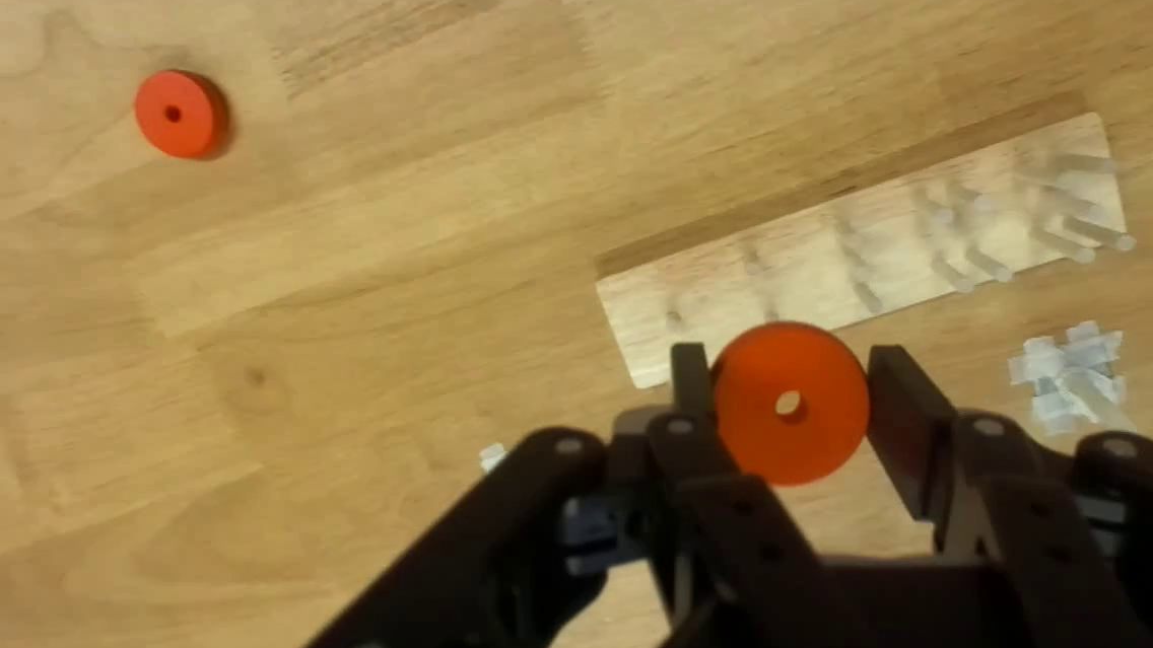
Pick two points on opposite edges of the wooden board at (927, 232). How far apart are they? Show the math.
Physical span ≈ 21.7 cm
Edge pixels: (609, 324), (1115, 179)
Apparent span = √((1115 − 609)² + (324 − 179)²) = 526 px
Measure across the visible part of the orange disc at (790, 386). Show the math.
Physical span ≈ 3.6 cm
Edge pixels: (785, 322), (798, 484)
Apparent span = √((798 − 785)² + (484 − 322)²) = 163 px
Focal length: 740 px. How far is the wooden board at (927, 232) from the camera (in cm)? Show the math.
Distance = focal length × physical span ÷ apparent span = 740 × 21.7 ÷ 526 = 30.5 cm
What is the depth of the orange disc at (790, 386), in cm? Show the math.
Distance = focal length × physical span ÷ apparent span = 740 × 3.6 ÷ 163 = 16.3 cm
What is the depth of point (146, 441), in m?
0.373
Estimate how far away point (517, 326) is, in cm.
34.5
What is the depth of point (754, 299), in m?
0.322
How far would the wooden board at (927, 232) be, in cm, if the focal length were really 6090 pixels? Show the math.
Distance = focal length × physical span ÷ apparent span = 6090 × 21.7 ÷ 526 = 251.2 cm
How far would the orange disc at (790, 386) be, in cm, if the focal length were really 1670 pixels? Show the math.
Distance = focal length × physical span ÷ apparent span = 1670 × 3.6 ÷ 163 = 36.9 cm
